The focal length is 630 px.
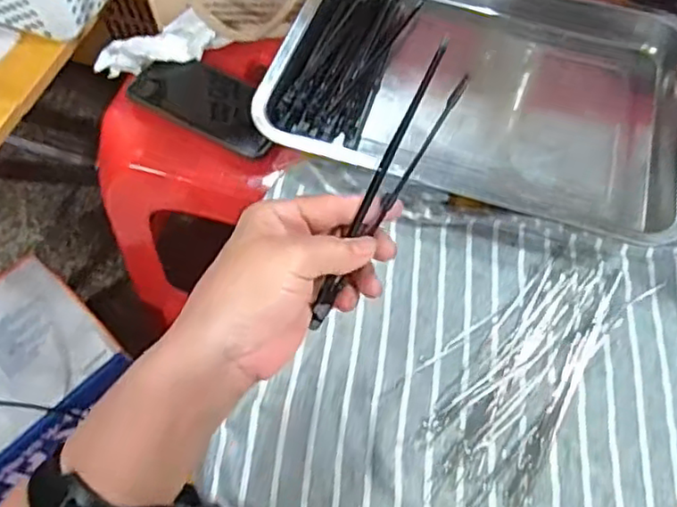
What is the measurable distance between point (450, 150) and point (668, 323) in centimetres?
21.4

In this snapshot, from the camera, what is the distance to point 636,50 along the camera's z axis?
57.3cm

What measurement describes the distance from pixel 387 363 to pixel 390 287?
0.186 feet

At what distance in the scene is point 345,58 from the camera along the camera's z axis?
55.3cm

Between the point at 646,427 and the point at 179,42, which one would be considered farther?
the point at 179,42

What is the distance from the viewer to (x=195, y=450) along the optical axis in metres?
0.341

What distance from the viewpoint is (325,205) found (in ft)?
1.193

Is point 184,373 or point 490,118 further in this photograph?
point 490,118

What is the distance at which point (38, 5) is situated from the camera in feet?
1.956

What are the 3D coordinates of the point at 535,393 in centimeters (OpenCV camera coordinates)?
(13.6, 9.6, 44.2)

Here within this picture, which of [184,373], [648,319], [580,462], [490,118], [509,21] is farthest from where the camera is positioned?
[509,21]

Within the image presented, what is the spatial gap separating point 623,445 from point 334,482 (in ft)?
0.640

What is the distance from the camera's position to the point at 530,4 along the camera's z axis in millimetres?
597

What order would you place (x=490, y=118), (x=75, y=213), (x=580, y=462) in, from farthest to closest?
(x=75, y=213), (x=490, y=118), (x=580, y=462)

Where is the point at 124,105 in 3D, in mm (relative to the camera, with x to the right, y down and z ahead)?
(-226, -158, 675)

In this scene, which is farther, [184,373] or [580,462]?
[580,462]

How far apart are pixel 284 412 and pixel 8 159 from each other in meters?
0.931

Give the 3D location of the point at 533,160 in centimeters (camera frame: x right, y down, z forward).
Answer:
(16.7, -7.9, 52.8)

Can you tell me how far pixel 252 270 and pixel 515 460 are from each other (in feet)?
0.756

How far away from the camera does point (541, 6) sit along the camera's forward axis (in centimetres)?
59.4

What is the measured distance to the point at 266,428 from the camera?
0.437m

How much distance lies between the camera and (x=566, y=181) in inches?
20.23

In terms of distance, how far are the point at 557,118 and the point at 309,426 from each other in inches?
13.33
